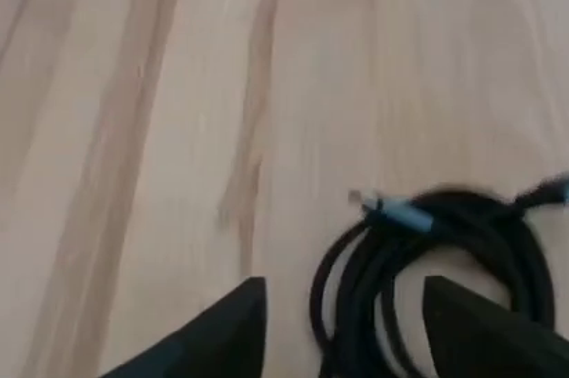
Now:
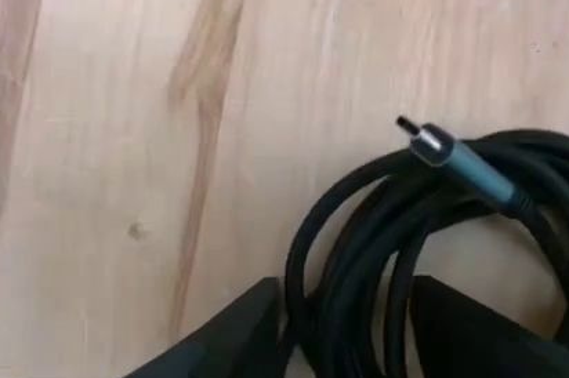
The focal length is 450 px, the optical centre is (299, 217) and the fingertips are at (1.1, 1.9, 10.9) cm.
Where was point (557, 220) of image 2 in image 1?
[479, 241]
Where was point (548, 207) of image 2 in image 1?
[473, 235]
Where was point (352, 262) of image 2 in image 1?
[352, 293]
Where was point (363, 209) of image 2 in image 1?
[352, 258]
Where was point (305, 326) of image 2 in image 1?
[336, 359]
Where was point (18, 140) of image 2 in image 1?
[122, 259]
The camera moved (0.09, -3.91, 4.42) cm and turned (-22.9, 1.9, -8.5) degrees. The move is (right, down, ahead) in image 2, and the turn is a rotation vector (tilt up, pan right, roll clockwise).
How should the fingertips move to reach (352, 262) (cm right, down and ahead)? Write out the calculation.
In image 1: (352, 293)
Lens distortion: small
Without the rotation = (352, 293) rotated by (22.9, -1.9, 8.5) degrees = (339, 117)
Parallax in y = 117 - 262 = -145 px
Pixels from centre = 117 - 217 = -100 px
Depth = (focal length * move down - pixels from centre * move ahead) / parallax = (450 * (-3.91) - (-100) * 4.42) / (-145) = (-1759.5 - (-442)) / (-145) = -1317.5 / (-145) = 9.1 cm
Right of the camera = (x - centre x) * depth / focal length = (352 - 299) * 9.1 / 450 = 1.1 cm
Down from the camera = (y - centre y) * depth / focal length = (262 - 217) * 9.1 / 450 = 0.9 cm
From the fingertips = (right, down, depth) - fingertips = (1.1, 0.9, 9.1) - (1.1, 1.9, 10.9) = (0.0, -1.0, -1.8) cm
Between the fingers? maybe
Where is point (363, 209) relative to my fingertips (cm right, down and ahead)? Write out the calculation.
In image 1: (352, 258)
Lens distortion: small
Without the rotation = (352, 258) rotated by (22.9, -1.9, 8.5) degrees = (346, 81)
Parallax in y = 81 - 209 = -128 px
Pixels from centre = 81 - 217 = -136 px
Depth = (focal length * move down - pixels from centre * move ahead) / parallax = (450 * (-3.91) - (-136) * 4.42) / (-128) = (-1759.5 - (-601.12)) / (-128) = -1158.38 / (-128) = 9.0 cm
Right of the camera = (x - centre x) * depth / focal length = (363 - 299) * 9.0 / 450 = 1.3 cm
Down from the camera = (y - centre y) * depth / focal length = (209 - 217) * 9.0 / 450 = -0.2 cm
From the fingertips = (right, down, depth) - fingertips = (1.3, -0.2, 9.0) - (1.1, 1.9, 10.9) = (0.2, -2.1, -1.9) cm
Between the fingers? no
